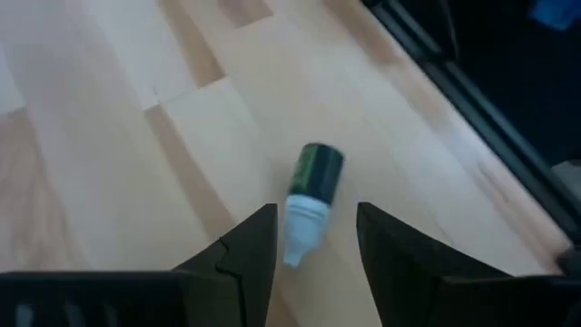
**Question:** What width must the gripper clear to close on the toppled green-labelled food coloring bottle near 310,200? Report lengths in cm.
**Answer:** 1.8 centimeters

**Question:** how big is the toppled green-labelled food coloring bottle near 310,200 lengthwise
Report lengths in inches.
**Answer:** 2.0 inches

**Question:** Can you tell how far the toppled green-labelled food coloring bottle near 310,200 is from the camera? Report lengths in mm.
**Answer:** 115 millimeters

